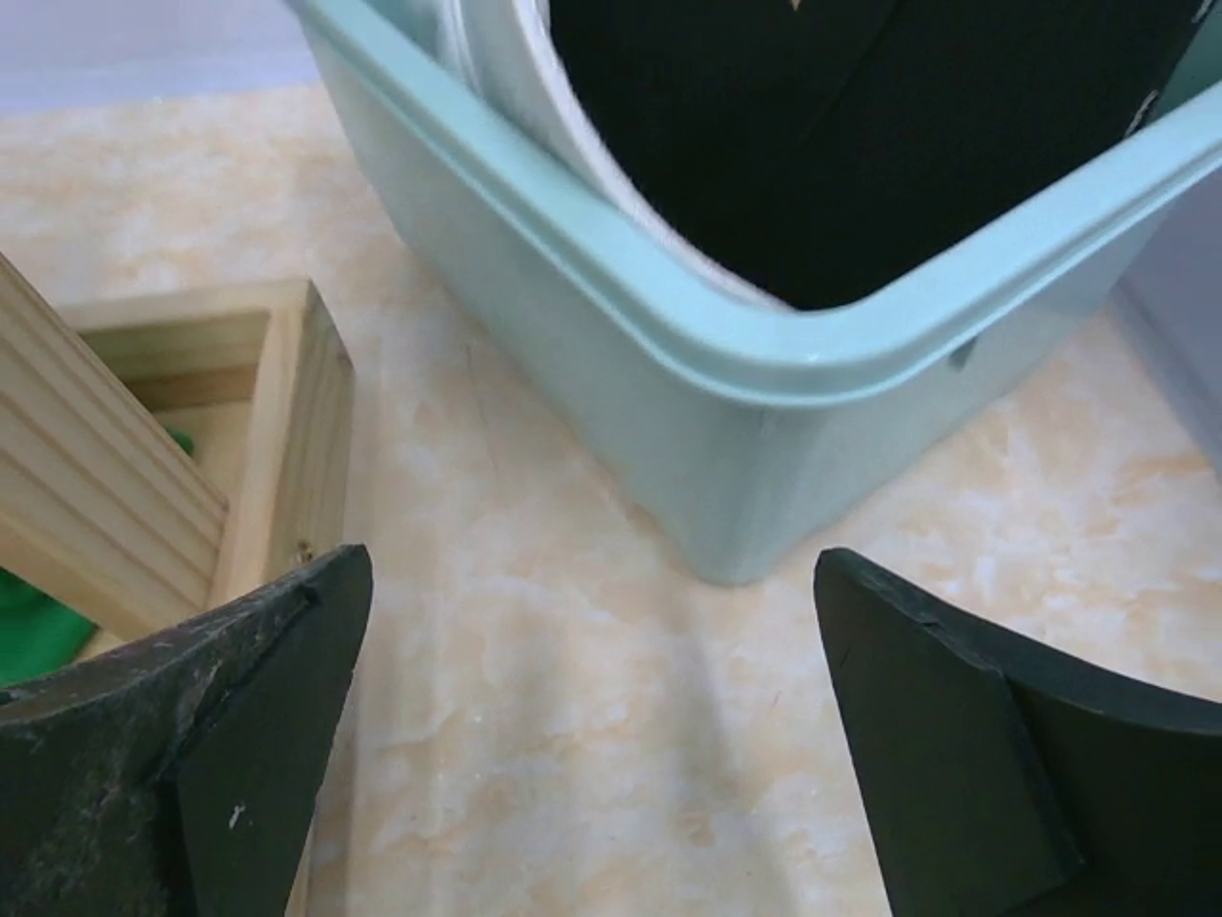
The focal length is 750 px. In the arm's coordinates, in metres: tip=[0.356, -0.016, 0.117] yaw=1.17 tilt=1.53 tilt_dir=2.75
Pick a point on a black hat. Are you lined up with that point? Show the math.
Black hat: at (860, 132)
Spot straight below the gripper: (612, 731)
Gap right in the image: about 0.075 m
Gap up in the image: about 0.128 m
Image right, in the arm's axes = (cos(yaw), sin(yaw)) = (cos(1.17), sin(1.17)) = (0.390, 0.921)
Image up, in the arm's axes = (-sin(yaw), cos(yaw)) = (-0.921, 0.390)
Move = gap right * image right + gap up * image up = 0.075 * (0.390, 0.921) + 0.128 * (-0.921, 0.390) = (-0.089, 0.119) m
Target = tip + move = (0.356, -0.016) + (-0.089, 0.119) = (0.267, 0.103) m
Distance to move = sqrt((-0.089)^2 + 0.119^2) = 0.149 m
Lined up (within 0.02 m)? 0.149 >= 0.02, so no
